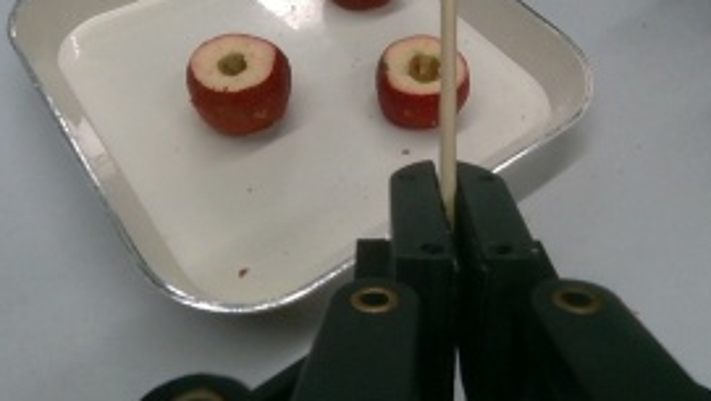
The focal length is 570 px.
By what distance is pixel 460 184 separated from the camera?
0.092 meters

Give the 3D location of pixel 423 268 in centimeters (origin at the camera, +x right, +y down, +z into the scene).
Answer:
(0.9, 0.9, 7.6)

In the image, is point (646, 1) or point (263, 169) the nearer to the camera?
point (263, 169)

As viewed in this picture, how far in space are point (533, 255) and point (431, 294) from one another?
0.014 meters

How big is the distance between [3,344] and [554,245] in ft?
0.483

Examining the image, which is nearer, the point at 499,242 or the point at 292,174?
the point at 499,242

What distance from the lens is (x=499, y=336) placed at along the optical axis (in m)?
0.075

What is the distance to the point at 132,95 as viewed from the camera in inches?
7.40

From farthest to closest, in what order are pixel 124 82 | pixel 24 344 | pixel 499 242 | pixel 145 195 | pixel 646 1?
pixel 646 1 → pixel 124 82 → pixel 145 195 → pixel 24 344 → pixel 499 242

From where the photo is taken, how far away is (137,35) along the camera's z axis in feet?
0.670

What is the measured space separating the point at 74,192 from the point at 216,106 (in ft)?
0.160

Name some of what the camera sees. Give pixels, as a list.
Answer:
- thin wooden skewer (449, 22)

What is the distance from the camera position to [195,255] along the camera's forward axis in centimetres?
15.7

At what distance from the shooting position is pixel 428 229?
8.2cm

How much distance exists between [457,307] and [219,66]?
0.118m

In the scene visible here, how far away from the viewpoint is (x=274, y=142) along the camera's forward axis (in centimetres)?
17.8

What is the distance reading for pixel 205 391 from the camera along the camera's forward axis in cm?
6.1

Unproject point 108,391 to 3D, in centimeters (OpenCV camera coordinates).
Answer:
(-5.8, 4.5, 13.9)
